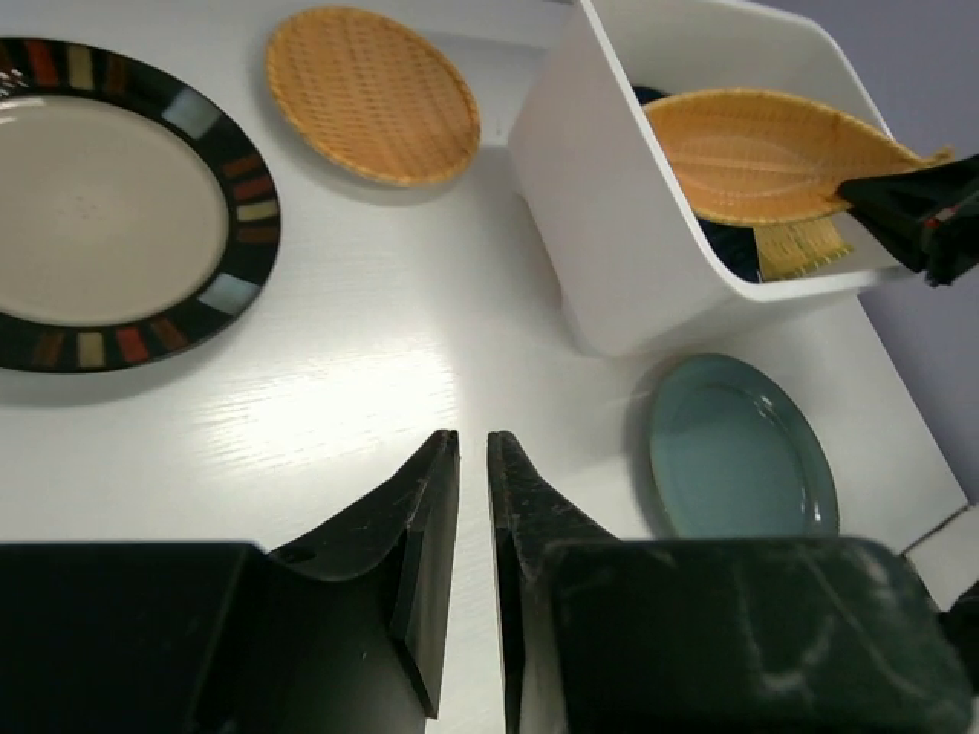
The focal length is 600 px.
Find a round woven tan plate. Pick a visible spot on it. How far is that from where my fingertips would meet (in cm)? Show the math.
Where the fingertips would meet: pixel (470, 440), depth ≈ 14.9 cm
Round woven tan plate: pixel (372, 95), depth ≈ 49.1 cm
Ahead = object depth − fingertip depth = 49.1 − 14.9 = 34.2 cm
Right of the fingertips ≈ -9.4 cm
Down from the fingertips ≈ -24.7 cm
Distance = √(ahead² + right² + down²) = √(34.2² + (-9.4)² + (-24.7)²) = 43.2 cm
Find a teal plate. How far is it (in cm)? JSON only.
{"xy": [736, 454], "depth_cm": 52.9}
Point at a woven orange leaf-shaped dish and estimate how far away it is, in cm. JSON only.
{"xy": [759, 156], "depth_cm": 48.0}
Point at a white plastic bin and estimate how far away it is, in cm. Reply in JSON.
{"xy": [647, 286], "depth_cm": 40.0}
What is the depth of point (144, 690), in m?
0.029
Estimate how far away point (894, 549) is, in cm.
58.8
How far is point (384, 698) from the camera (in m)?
0.070
